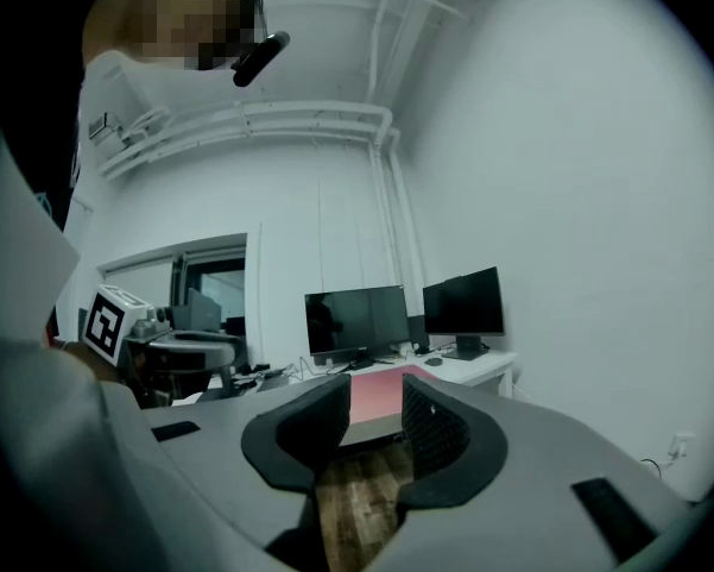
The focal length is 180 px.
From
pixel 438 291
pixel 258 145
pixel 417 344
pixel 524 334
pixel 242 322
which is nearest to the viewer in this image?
pixel 524 334

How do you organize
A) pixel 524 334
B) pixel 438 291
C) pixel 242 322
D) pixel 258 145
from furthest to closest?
pixel 258 145 > pixel 242 322 > pixel 438 291 > pixel 524 334

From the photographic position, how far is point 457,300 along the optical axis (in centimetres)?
91.2

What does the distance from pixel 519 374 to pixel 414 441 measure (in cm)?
111.5

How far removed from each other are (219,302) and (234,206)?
2.731ft

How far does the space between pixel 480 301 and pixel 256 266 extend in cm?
145.1

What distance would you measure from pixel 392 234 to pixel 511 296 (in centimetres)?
96.1

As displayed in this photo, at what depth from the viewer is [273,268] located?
1.28 meters

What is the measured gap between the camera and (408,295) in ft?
4.52

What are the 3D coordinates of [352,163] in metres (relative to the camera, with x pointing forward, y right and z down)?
(1.604, -0.063, -1.219)

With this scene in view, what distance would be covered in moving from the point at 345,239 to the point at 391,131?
125.6 cm

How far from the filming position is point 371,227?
1.47m

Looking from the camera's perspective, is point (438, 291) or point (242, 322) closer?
point (438, 291)

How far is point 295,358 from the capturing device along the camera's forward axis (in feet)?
3.86

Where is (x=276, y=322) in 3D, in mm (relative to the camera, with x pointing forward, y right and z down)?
(1206, -569, 256)

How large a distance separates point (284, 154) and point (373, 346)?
6.309 ft

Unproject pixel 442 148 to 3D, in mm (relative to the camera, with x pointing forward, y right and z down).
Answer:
(1190, 691, -1157)

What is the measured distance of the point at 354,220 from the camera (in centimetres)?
146.4

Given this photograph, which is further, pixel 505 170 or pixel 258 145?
pixel 258 145

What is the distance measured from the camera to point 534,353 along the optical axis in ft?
2.08

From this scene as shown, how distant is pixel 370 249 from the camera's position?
4.692ft

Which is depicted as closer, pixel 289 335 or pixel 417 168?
pixel 289 335

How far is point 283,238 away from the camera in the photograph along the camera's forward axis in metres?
1.34
